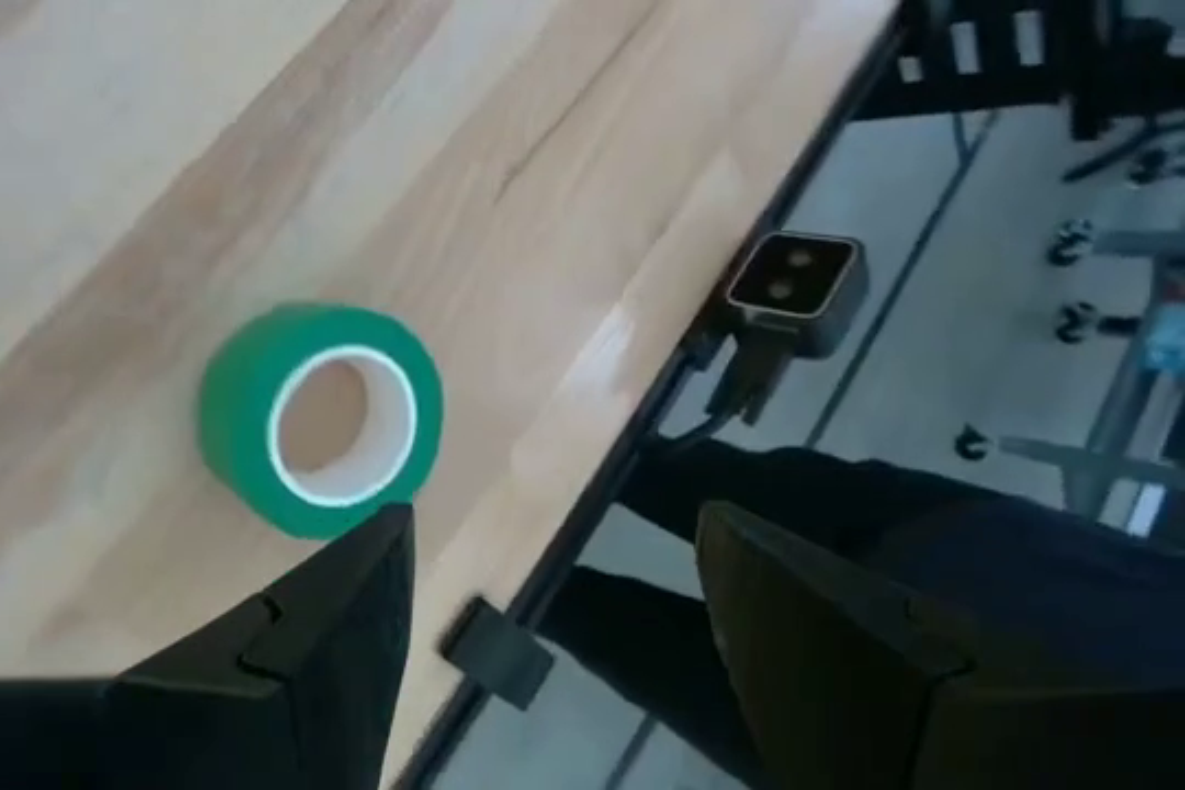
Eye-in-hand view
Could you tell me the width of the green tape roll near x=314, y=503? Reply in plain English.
Measured across, the green tape roll near x=314, y=503 comes to 64 mm.
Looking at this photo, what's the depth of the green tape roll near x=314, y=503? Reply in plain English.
Looking through the camera, the green tape roll near x=314, y=503 is about 179 mm away.
